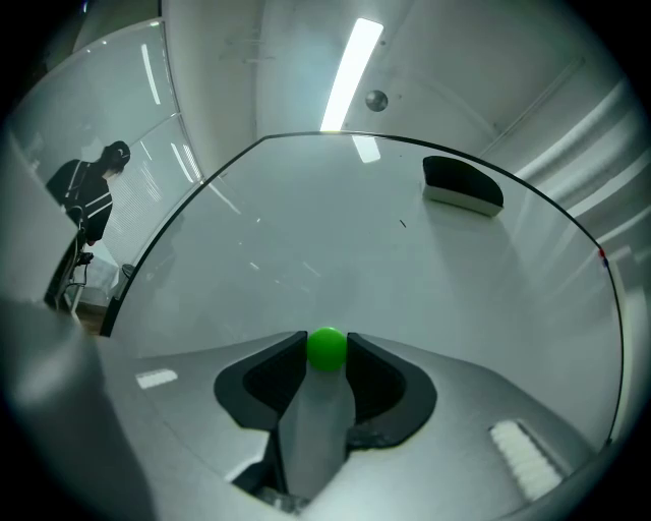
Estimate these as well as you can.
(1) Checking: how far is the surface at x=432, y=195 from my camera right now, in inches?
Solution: 6.3 inches.
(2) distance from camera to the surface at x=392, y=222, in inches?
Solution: 6.0 inches.
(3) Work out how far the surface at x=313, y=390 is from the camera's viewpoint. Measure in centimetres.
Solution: 8.7 centimetres.
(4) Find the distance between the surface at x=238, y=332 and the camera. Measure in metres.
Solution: 0.113 metres.
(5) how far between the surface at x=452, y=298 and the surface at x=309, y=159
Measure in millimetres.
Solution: 292 millimetres.
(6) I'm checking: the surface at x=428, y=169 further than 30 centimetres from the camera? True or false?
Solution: False.
